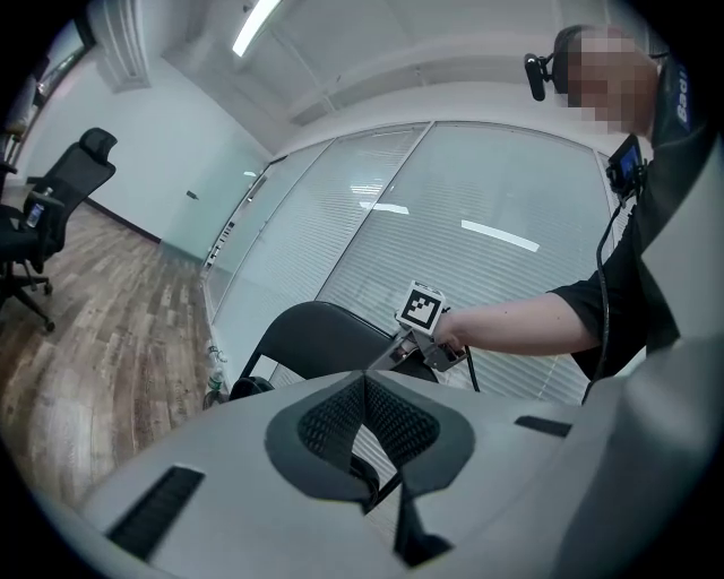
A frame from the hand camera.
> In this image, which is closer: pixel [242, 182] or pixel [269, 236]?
pixel [269, 236]
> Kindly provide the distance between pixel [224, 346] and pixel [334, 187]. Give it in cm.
154.9
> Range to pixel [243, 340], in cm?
103.0
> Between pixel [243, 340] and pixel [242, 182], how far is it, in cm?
323.5
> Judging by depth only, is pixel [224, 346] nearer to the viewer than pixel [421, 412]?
No.
